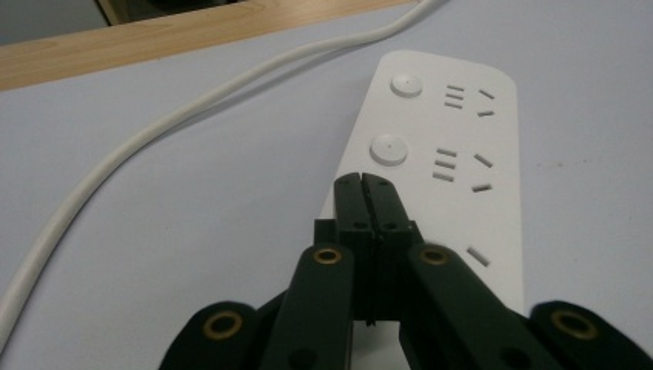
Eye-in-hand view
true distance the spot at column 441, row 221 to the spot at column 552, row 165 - 9.7 cm
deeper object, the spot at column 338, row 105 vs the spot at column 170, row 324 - the spot at column 338, row 105
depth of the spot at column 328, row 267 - 6.7 cm
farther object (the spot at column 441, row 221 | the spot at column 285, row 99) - the spot at column 285, row 99
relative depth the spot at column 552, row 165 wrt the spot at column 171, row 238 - 2.8 cm
